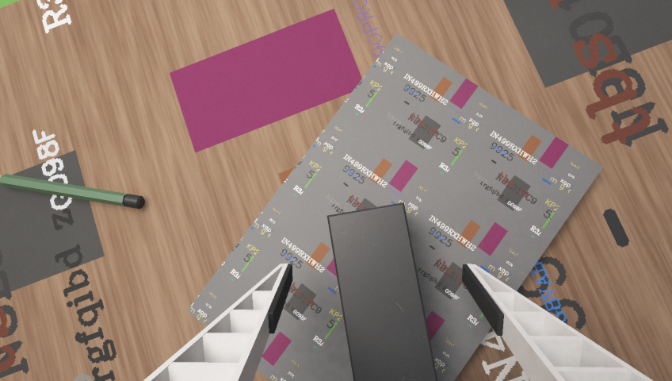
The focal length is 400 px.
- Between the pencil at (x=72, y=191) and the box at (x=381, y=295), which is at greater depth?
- the pencil
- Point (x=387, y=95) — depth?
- 8.1 inches
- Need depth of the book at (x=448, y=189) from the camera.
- 7.7 inches
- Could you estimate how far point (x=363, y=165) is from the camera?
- 7.9 inches
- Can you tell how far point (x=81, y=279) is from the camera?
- 8.4 inches
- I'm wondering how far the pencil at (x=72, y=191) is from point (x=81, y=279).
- 1.9 inches
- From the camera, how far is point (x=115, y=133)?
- 8.8 inches
